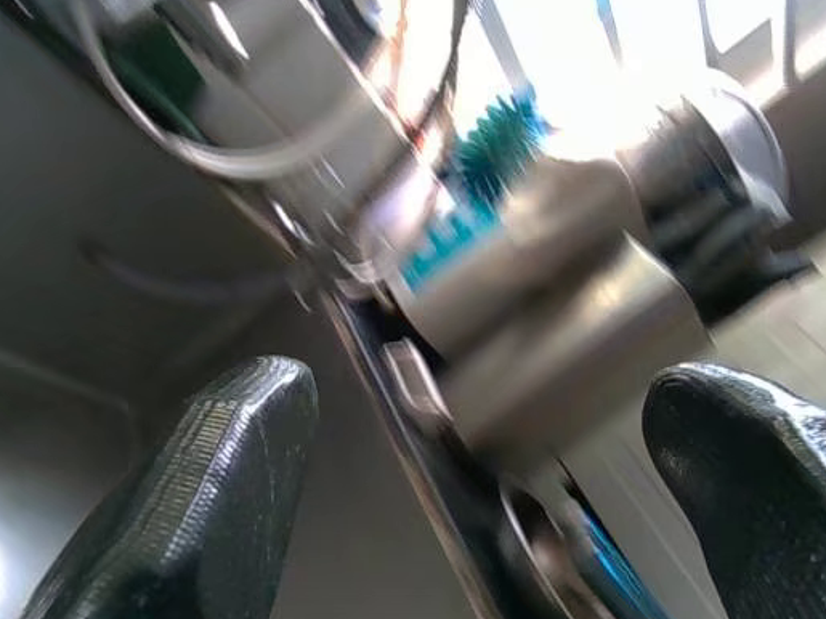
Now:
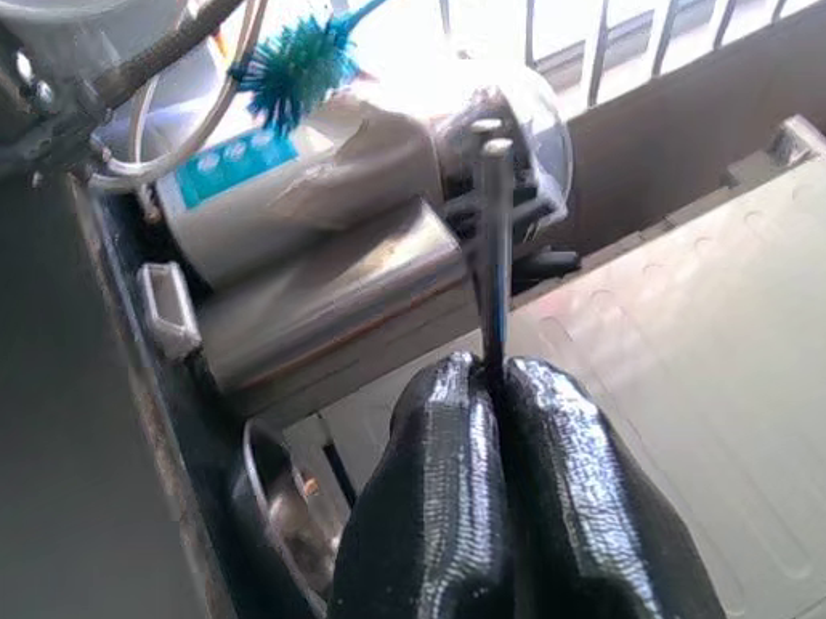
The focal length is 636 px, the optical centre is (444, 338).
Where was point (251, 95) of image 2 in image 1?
[456, 184]
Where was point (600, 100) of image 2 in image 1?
[801, 71]
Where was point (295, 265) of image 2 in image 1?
[514, 324]
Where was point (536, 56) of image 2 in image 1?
[721, 50]
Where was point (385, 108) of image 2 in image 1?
[578, 160]
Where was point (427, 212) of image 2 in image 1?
[633, 246]
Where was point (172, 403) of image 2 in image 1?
[437, 475]
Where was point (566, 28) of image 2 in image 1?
[747, 11]
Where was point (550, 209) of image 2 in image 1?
[765, 210]
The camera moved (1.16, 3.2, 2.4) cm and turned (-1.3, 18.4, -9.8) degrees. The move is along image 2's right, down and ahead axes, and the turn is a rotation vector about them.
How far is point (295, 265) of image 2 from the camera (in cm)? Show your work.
Same point in image 1: (514, 324)
Lens distortion: small
With the camera's turn undone = (514, 324) rotated by (1.3, -18.4, 9.8) degrees = (311, 304)
Parallax in y = 304 - 265 = 39 px
Pixels from centre = 304 - 338 = -34 px
Depth = (focal length · move down - pixels from centre · move ahead) / parallax = (636 · 3.2 - (-34) · 2.4) / 39 = (2035.2 - (-81.6)) / 39 = 2116.8 / 39 = 54.3 cm
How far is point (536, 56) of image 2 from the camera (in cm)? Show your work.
Same point in image 1: (721, 50)
Lens distortion: small
With the camera's turn undone = (721, 50) rotated by (1.3, -18.4, 9.8) degrees = (545, 90)
Parallax in y = 90 - 56 = 34 px
Pixels from centre = 90 - 338 = -248 px
Depth = (focal length · move down - pixels from centre · move ahead) / parallax = (636 · 3.2 - (-248) · 2.4) / 34 = (2035.2 - (-595.2)) / 34 = 2630.4 / 34 = 77.4 cm
